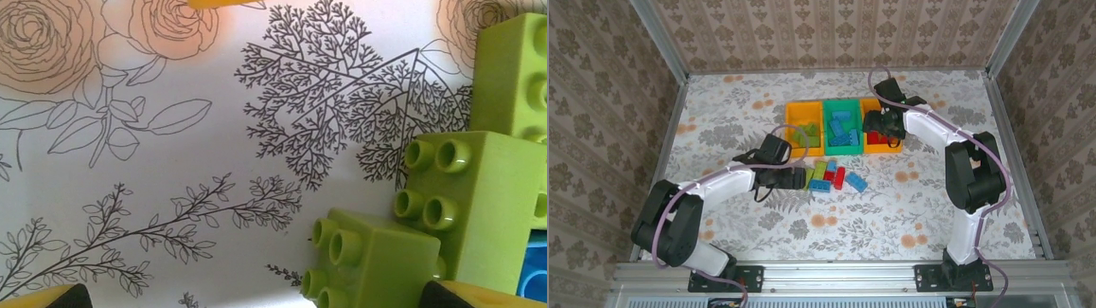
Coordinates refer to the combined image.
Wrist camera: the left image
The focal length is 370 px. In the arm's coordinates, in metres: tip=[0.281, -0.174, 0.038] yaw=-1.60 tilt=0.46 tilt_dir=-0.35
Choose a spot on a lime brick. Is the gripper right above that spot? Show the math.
Lime brick: at (371, 282)
Where the gripper would land: (241, 271)
Error right in the picture ≈ 0.030 m
Error up in the picture ≈ 0.004 m
Picture right, in the arm's axes = (cos(yaw), sin(yaw)) = (cos(-1.60), sin(-1.60)) = (-0.029, -1.000)
Picture up, in the arm's axes = (-sin(yaw), cos(yaw)) = (1.000, -0.029)
Move = error right × picture right + error up × picture up = 0.030 × (-0.029, -1.000) + 0.004 × (1.000, -0.029) = (0.003, -0.030) m
New position = tip + move = (0.281, -0.174) + (0.003, -0.030) = (0.284, -0.204) m
Distance to move = √(0.003² + (-0.030)²) = 0.030 m
Lined up (within 0.02 m)? 0.030 ≥ 0.02, so no
